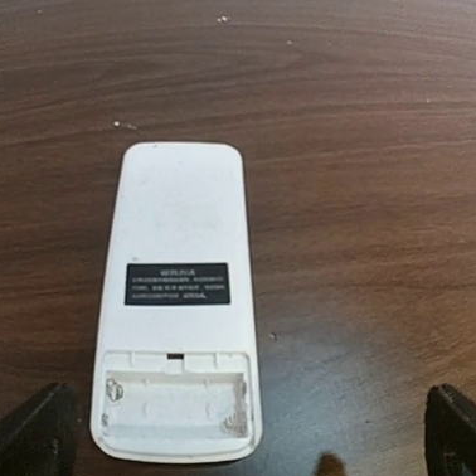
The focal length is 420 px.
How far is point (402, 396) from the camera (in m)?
0.141
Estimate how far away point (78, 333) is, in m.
0.145
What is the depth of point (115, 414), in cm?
11.7
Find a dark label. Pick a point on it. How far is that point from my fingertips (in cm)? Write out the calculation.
Where the fingertips would meet: at (250, 412), depth ≈ 9.3 cm
Dark label: at (178, 282), depth ≈ 14.4 cm
Forward = object depth − fingertip depth = 14.4 − 9.3 = 5.1 cm
Right of the fingertips ≈ -2.5 cm
Down from the fingertips ≈ -2.2 cm
Straight-line distance = √(forward² + right² + down²) = √(5.1² + (-2.5)² + (-2.2)²) = 6.1 cm
